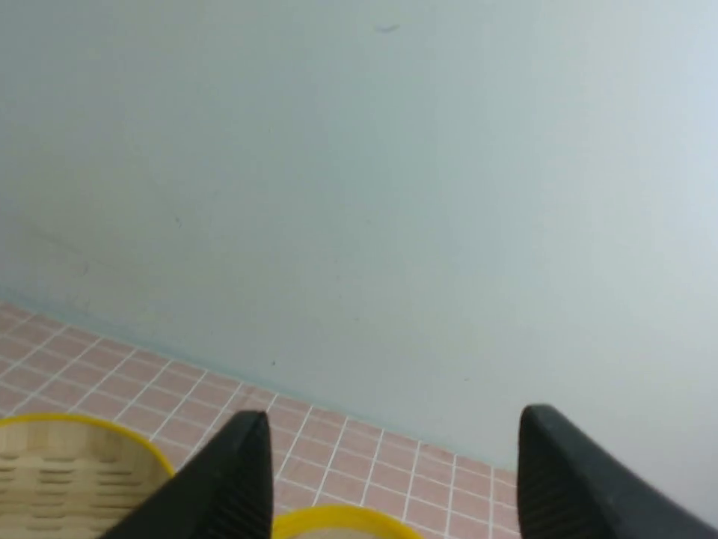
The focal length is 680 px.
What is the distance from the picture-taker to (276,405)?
0.88 metres

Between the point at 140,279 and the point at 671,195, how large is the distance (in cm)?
62.7

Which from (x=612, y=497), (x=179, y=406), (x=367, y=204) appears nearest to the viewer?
(x=612, y=497)

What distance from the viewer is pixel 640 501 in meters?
0.08

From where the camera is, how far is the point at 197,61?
744 millimetres

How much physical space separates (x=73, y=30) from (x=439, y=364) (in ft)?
1.85

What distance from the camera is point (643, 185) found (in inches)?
27.85

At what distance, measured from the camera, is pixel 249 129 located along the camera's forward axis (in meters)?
0.76

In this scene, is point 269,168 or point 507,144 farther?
point 269,168

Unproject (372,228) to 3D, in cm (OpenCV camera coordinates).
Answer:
(1.5, -4.7, 78.1)

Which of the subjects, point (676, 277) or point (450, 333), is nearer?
point (676, 277)

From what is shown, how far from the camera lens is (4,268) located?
88.9 cm

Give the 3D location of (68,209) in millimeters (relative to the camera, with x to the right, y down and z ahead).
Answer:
(-357, -73, 842)

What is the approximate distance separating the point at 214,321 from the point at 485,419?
36.4cm

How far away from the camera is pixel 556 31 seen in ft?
2.19

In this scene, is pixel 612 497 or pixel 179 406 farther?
pixel 179 406

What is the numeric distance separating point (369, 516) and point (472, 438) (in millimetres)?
273

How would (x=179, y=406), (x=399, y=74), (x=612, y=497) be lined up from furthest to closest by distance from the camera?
(x=179, y=406), (x=399, y=74), (x=612, y=497)

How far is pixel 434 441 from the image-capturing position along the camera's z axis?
2.857 ft

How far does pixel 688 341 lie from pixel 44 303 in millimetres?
795

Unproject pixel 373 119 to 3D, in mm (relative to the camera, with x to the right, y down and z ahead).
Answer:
(16, -162, 734)

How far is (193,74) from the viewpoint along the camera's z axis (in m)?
0.75

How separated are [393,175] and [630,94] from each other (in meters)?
0.25
